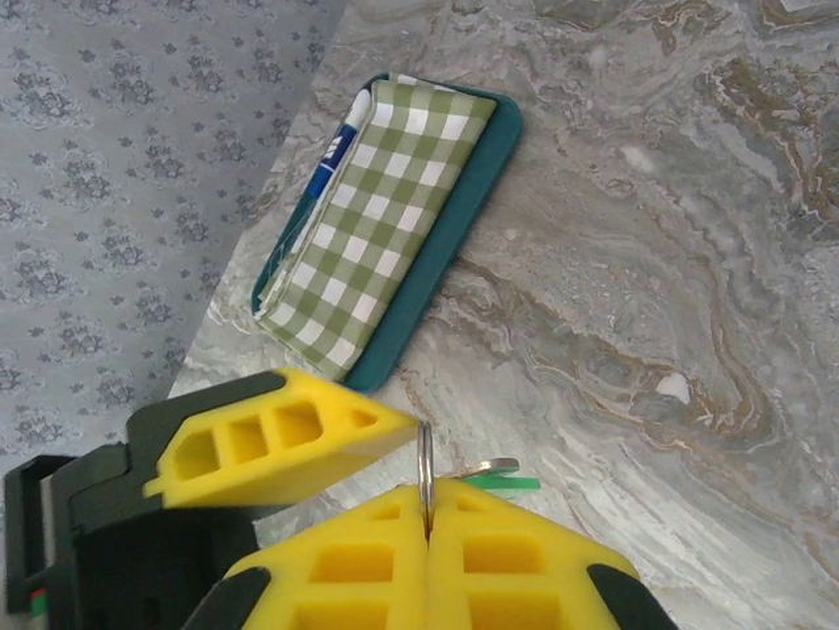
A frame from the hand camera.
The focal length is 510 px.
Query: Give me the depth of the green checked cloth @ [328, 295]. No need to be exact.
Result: Maybe 53 cm.
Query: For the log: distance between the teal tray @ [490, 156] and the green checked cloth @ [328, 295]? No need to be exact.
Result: It's about 21 cm.
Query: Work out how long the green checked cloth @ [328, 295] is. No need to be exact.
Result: About 30 cm.
